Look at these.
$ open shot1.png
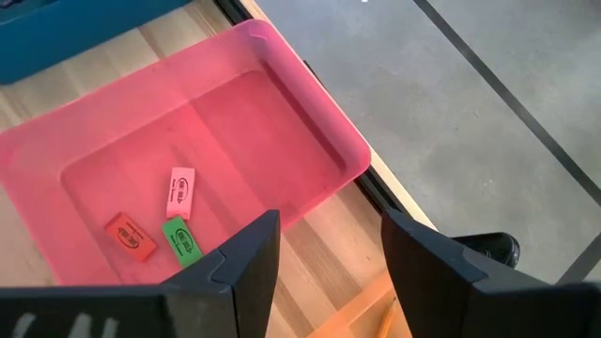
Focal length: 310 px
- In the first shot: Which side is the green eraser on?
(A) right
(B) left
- (B) left
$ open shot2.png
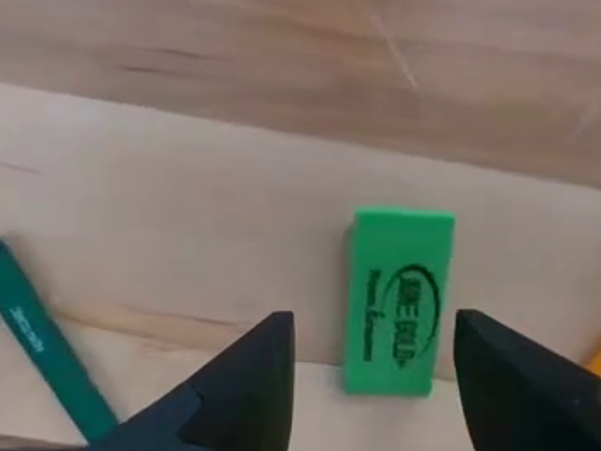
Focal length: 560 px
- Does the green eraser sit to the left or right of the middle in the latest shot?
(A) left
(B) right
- (B) right
